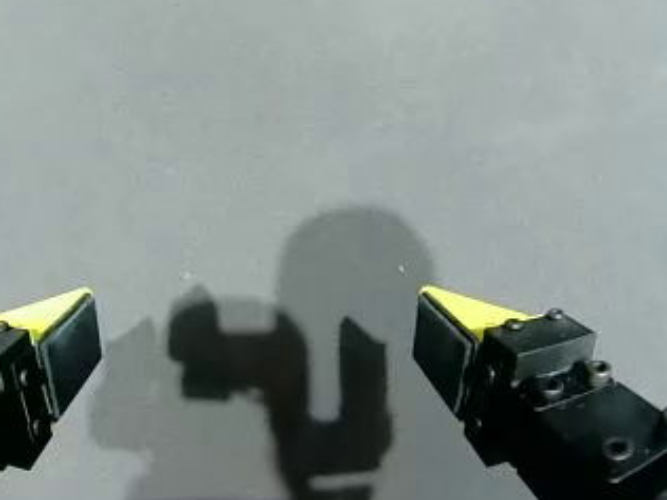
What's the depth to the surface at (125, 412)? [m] 0.189 meters
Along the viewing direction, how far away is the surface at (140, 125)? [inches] 8.2 inches
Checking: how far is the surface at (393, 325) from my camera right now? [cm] 20.8 centimeters
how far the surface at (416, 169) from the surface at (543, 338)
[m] 0.154 meters
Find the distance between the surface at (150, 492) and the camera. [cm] 18.4 centimeters
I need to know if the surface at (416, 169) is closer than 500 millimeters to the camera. Yes
